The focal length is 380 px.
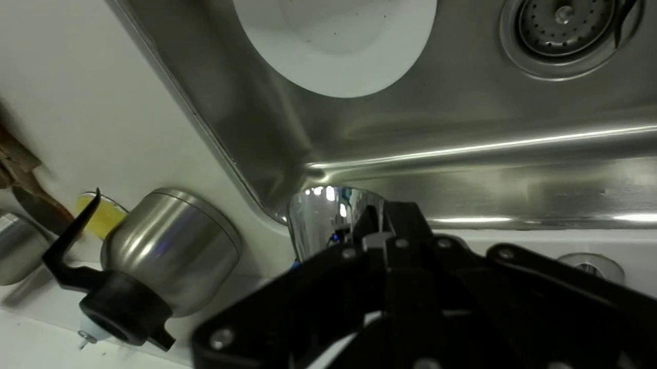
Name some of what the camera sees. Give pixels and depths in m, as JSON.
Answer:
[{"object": "steel kettle", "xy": [172, 251], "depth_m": 0.471}]

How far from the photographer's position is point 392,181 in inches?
18.55

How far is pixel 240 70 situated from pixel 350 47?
0.14m

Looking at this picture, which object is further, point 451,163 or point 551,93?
point 451,163

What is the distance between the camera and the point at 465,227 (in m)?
0.38

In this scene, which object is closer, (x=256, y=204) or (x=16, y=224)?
(x=256, y=204)

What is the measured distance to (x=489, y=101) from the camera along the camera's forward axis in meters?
0.42

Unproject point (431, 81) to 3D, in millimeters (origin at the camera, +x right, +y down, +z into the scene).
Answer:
(114, -120, 430)

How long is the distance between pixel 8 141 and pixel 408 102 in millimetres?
617

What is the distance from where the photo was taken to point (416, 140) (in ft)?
1.59

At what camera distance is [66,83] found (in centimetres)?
45.0

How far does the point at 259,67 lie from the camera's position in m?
0.49

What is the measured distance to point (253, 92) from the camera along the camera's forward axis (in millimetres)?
487

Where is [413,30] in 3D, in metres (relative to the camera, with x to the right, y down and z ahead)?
(0.083, -0.158, 0.381)

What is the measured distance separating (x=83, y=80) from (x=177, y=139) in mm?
125

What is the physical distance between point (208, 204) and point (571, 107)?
1.440 feet

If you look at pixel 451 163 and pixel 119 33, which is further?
pixel 451 163

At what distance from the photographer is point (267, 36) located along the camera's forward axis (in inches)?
17.74
